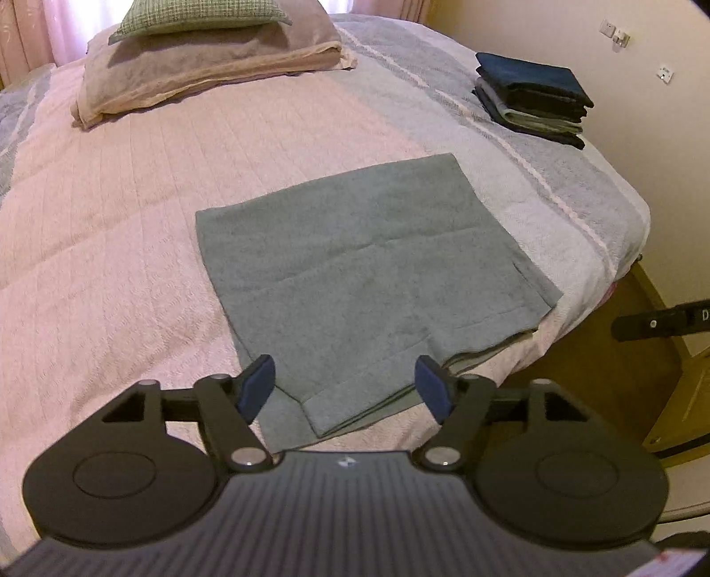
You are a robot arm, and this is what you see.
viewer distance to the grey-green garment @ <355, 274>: 0.429m.
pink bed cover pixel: <110, 249>
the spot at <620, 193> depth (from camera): 0.718m.
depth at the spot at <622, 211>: 0.673m.
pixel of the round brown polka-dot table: Round brown polka-dot table not visible.
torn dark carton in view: No.
